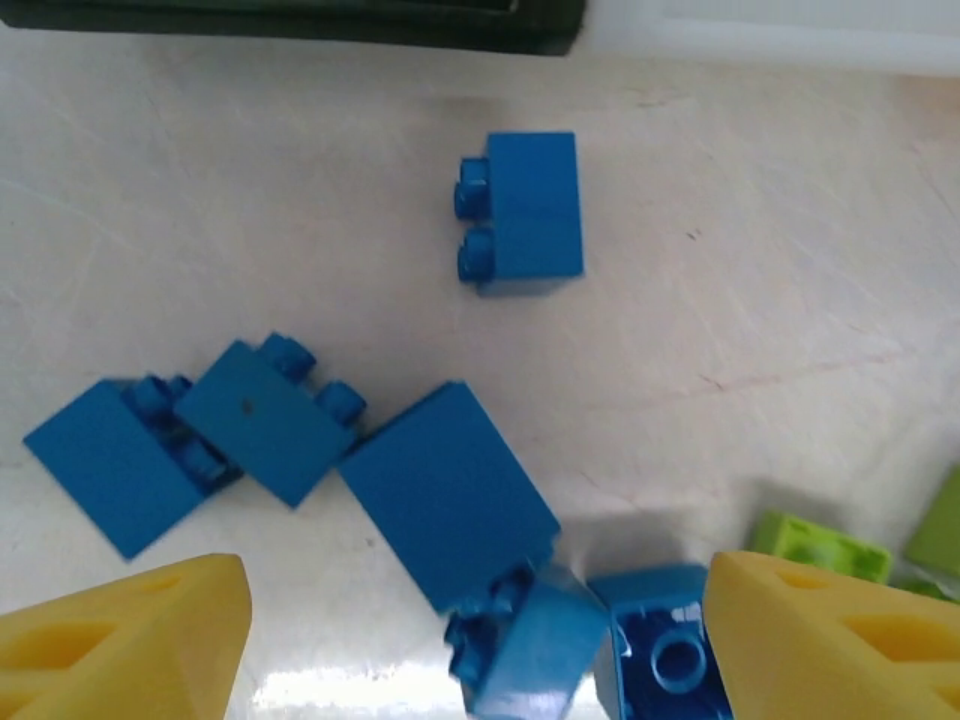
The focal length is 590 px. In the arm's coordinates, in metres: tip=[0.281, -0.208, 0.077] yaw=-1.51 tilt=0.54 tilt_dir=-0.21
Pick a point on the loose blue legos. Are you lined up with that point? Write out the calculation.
Loose blue legos: pixel (452, 497)
Going straight down, the gripper lands at: (454, 543)
Error right in the image: about 0.000 m
Error up in the image: about 0.009 m
Image right, in the arm's axes = (cos(yaw), sin(yaw)) = (cos(-1.51), sin(-1.51)) = (0.061, -0.998)
Image up, in the arm's axes = (-sin(yaw), cos(yaw)) = (0.998, 0.061)
Move = error right * image right + error up * image up = 0.000 * (0.061, -0.998) + 0.009 * (0.998, 0.061) = (0.009, 0.001) m
Goal = tip + move = (0.281, -0.208) + (0.009, 0.001) = (0.290, -0.207) m
Length of the move = sqrt(0.009^2 + 0.001^2) = 0.009 m
Lined up (within 0.02 m)? 0.009 < 0.02, so yes
